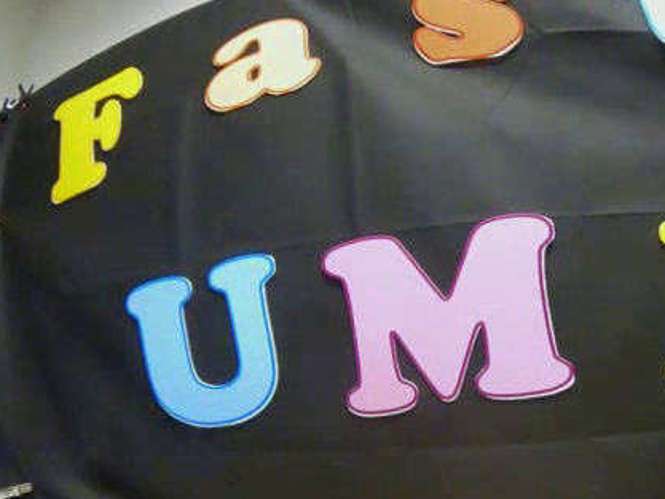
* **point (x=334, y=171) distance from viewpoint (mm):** 910
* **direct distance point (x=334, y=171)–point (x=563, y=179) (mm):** 381
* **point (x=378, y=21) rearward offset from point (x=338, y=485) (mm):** 161
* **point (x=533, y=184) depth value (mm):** 797
